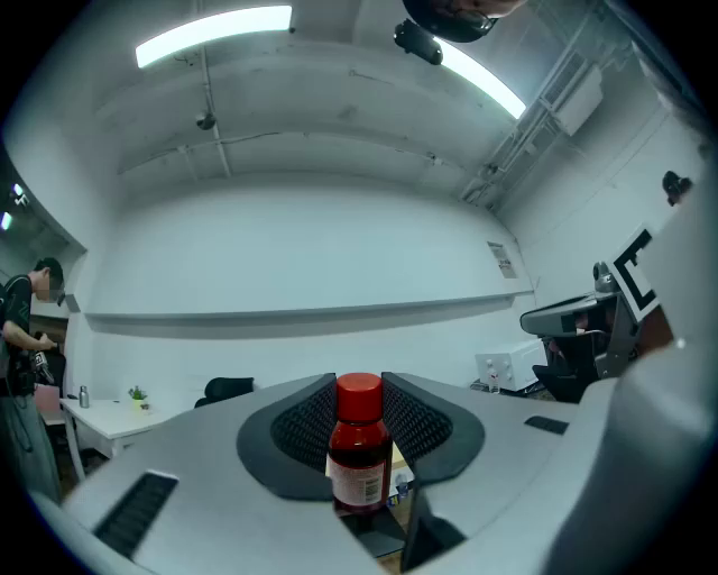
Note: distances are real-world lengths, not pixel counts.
measured distance pixel 236,284 to pixel 314,217 = 2.8 feet
pixel 236,284 range from camera = 3.4 feet
pixel 255,270 distance from lens = 3.6 feet
pixel 314,217 depth (from camera) = 4.7 feet
range to pixel 279,200 = 4.7 feet
pixel 448,180 camera distance = 6.4 feet
farther target (pixel 251,353, pixel 250,162) = pixel 250,162
